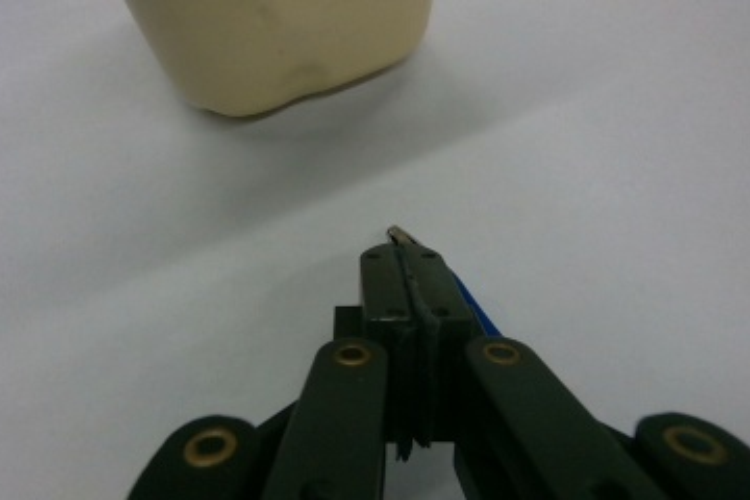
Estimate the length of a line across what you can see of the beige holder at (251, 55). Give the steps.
Real span ≈ 6.8 cm
Opposite edges: (159, 58), (401, 58)
Apparent span = 401 − 159 = 242 px
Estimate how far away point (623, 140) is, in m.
0.136
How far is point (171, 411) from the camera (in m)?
0.103
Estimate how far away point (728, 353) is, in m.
0.107
